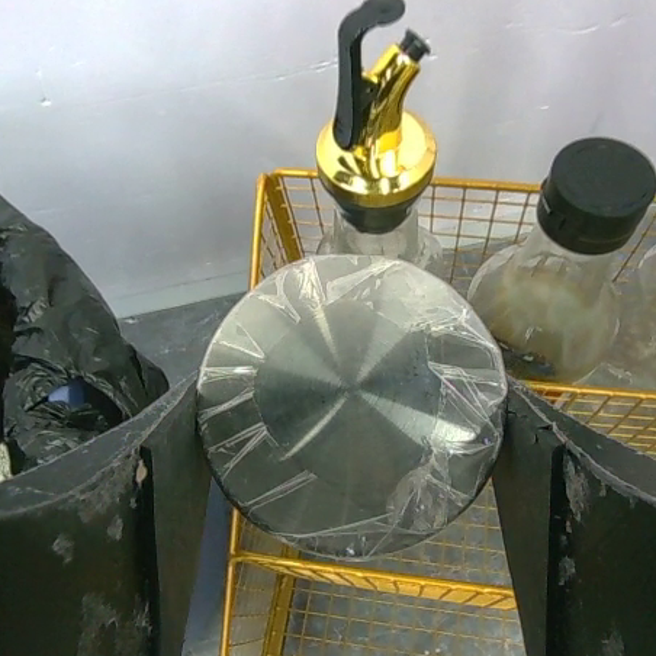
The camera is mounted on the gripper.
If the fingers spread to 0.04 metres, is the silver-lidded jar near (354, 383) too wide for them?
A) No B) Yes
B)
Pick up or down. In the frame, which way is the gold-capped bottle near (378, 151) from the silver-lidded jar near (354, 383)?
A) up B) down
A)
